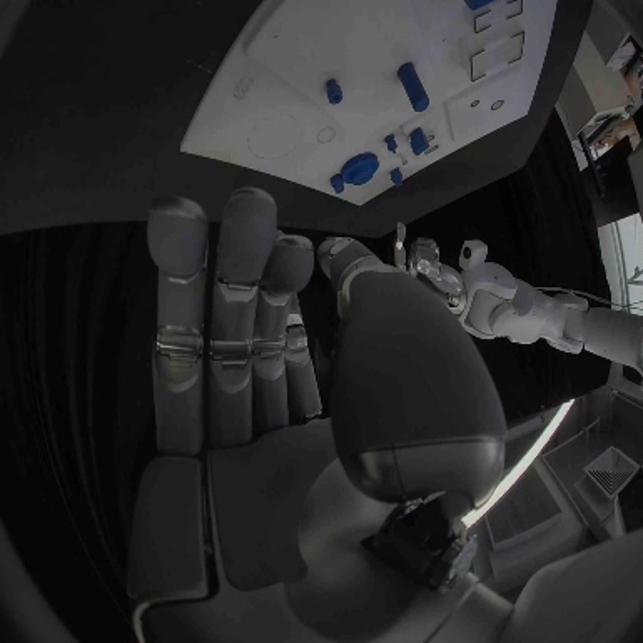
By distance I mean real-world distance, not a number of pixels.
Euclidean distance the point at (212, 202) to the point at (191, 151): 11 cm
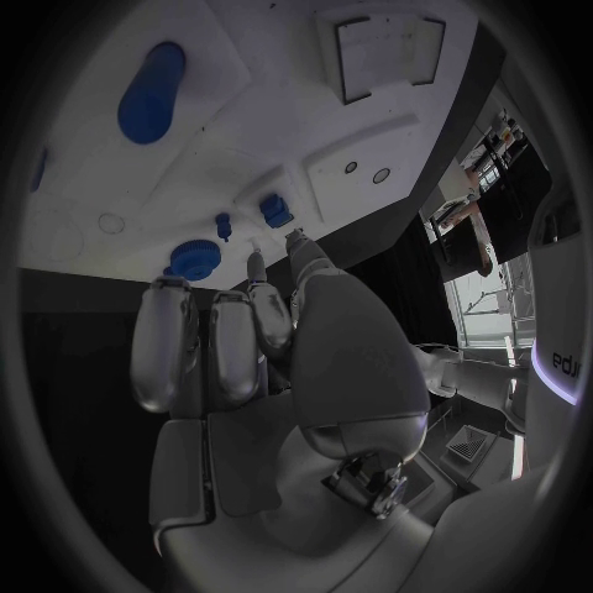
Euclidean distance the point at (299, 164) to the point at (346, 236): 22 cm
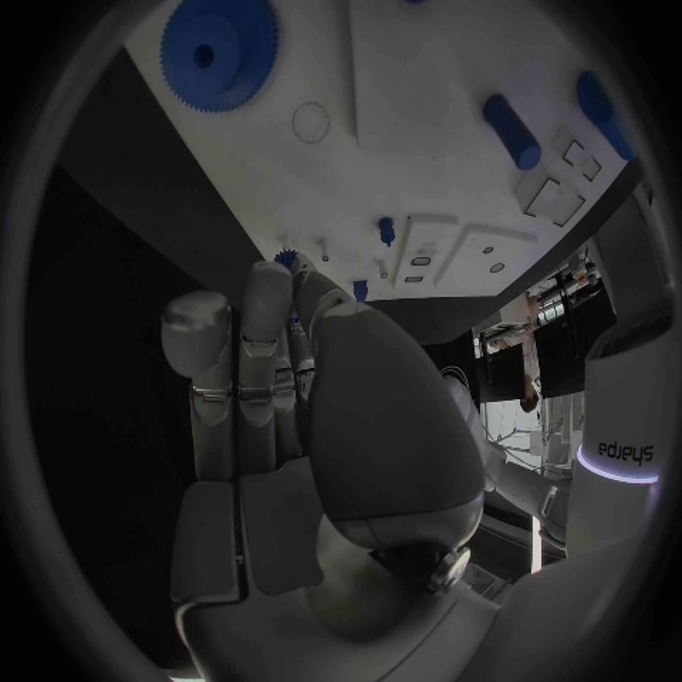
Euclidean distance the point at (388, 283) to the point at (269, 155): 21 cm
